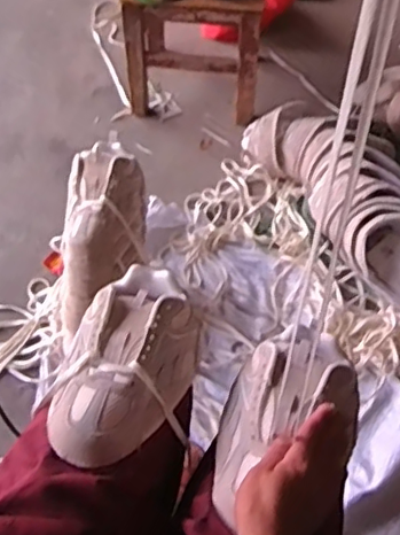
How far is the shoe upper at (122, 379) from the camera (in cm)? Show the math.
Endpoints: (130, 268), (130, 454)
Actual span ~ 21.0 cm
Span in the image = 454 - 268 = 186 px
Focal length ~ 670 px
Distance from the camera = focal length * actual span / span in the image = 670 * 21.0 / 186 = 75.6 cm
